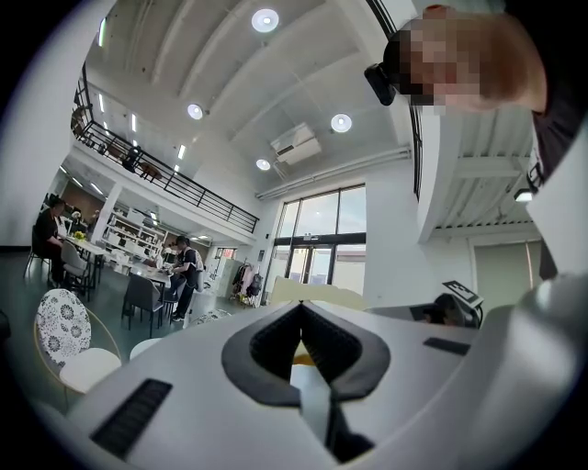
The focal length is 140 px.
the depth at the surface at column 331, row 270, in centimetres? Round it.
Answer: About 371 centimetres
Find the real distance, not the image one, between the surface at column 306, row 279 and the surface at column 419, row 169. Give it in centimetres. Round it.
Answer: About 398 centimetres
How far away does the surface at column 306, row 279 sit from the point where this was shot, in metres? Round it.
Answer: About 4.12 metres
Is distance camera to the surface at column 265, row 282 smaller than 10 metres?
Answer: Yep
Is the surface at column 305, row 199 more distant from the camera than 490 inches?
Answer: Nope
